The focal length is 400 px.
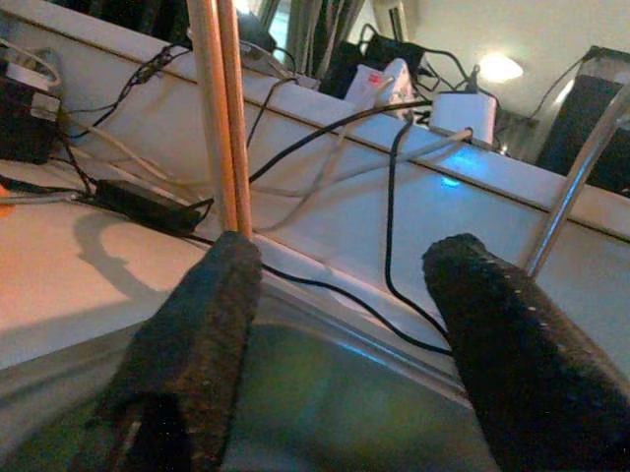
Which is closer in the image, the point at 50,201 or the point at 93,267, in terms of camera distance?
the point at 93,267

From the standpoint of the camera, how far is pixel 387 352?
0.414 metres

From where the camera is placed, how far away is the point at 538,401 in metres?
0.062

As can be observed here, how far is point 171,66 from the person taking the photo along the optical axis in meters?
0.548

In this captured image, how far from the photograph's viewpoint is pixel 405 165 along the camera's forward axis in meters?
0.465

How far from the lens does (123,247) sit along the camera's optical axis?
0.423 m

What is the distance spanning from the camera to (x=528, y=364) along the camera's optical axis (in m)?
0.064

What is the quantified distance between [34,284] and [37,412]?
0.436ft

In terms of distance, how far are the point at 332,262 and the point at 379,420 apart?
0.191 meters

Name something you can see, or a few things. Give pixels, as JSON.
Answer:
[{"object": "chopsticks", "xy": [221, 118]}]

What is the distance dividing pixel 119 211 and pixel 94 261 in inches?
6.58

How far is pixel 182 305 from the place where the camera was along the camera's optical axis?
69mm

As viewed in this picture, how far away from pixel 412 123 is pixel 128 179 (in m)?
0.410

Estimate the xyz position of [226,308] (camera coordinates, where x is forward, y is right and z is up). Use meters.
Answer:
(0.073, -0.016, -0.014)

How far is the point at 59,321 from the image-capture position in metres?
0.260

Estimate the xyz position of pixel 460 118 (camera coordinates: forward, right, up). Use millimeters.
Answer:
(416, 156, 120)

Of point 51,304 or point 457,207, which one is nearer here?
point 51,304

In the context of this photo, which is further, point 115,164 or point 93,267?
point 115,164
